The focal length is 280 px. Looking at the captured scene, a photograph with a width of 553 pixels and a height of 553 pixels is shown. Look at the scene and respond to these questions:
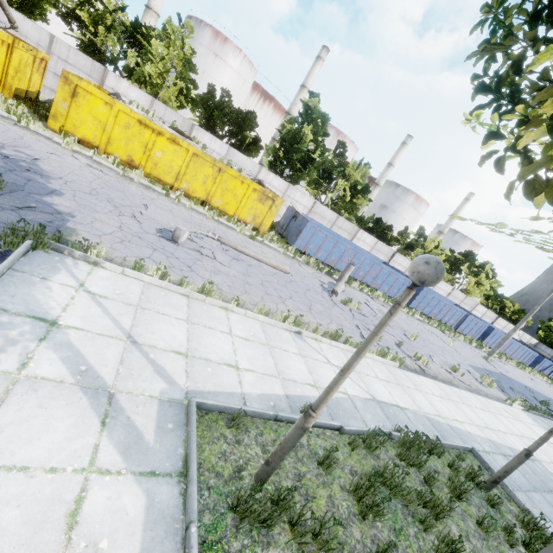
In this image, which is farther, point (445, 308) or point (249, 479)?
point (445, 308)

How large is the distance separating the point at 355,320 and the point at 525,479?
695 centimetres

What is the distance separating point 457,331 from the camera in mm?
26672

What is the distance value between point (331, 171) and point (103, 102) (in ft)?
76.3

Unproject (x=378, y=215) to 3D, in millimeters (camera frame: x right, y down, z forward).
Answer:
(24211, -14527, 65938)

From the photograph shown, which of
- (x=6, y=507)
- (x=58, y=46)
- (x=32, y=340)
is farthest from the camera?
(x=58, y=46)

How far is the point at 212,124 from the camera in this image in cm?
2484

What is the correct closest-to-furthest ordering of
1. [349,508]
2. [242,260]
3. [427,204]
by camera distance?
1. [349,508]
2. [242,260]
3. [427,204]

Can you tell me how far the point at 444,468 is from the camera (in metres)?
6.12

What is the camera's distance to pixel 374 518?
156 inches

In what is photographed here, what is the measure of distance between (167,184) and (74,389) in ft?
41.2

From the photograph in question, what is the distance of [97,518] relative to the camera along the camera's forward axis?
2492mm

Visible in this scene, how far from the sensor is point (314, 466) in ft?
14.0

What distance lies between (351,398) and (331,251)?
14300 mm

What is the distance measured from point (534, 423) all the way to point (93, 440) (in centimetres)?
1894

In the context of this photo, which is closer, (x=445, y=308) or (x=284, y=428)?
(x=284, y=428)

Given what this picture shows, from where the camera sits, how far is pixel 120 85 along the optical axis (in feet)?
59.5

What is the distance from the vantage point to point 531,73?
109 inches

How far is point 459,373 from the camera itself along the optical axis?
1402 cm

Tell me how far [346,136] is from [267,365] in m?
56.2

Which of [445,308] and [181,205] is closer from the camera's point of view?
[181,205]

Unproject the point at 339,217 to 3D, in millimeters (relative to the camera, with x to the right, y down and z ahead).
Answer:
(6000, -5669, 26484)

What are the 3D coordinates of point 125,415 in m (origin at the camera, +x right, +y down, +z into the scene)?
(-1.86, 1.72, 3.42)
